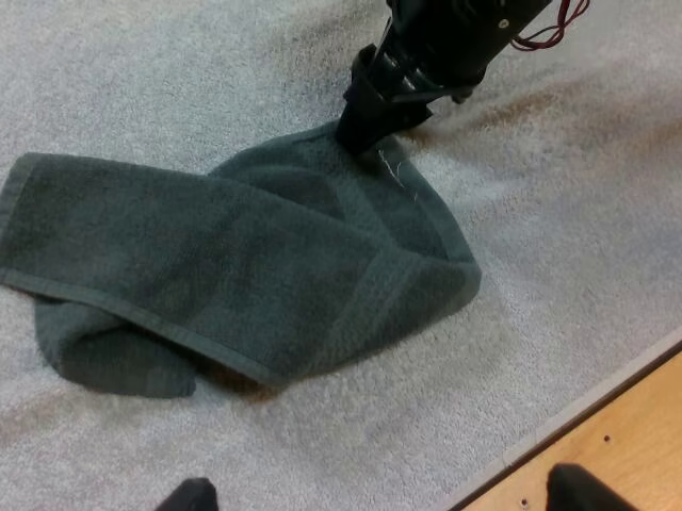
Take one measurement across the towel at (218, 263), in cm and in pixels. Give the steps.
True span: about 27.5 cm
Edge pixels: (9, 285), (464, 238)
Apparent span = sqrt((464 - 9)^2 + (285 - 238)^2) = 457 px
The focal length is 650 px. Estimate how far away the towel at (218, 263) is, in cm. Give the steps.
Distance = focal length * true span / apparent span = 650 * 27.5 / 457 = 39.1 cm
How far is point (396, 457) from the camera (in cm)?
36.3
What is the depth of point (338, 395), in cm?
37.3
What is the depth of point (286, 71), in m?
0.471
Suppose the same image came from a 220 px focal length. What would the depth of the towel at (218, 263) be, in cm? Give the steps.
Distance = focal length * true span / apparent span = 220 * 27.5 / 457 = 13.2 cm
